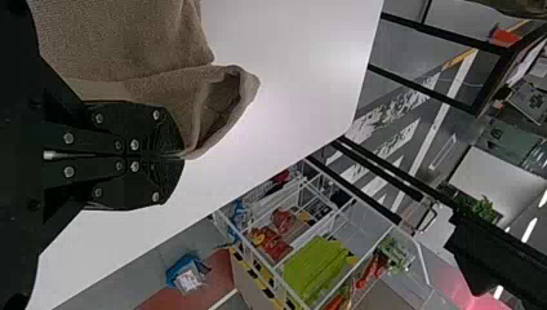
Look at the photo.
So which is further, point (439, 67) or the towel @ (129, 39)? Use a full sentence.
Measured from the camera, the farther of point (439, 67) and the towel @ (129, 39) is point (439, 67).

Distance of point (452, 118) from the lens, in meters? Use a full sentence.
Along the camera's viewing axis, point (452, 118) is 5.883 m out.

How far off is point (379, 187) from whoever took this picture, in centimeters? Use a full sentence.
Measured from the camera, point (379, 187) is 483.1 cm away.

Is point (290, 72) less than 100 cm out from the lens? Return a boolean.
True

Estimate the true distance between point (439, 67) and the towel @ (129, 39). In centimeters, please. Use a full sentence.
Point (439, 67) and the towel @ (129, 39) sit about 427.4 cm from each other.

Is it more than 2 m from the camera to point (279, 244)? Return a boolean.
False

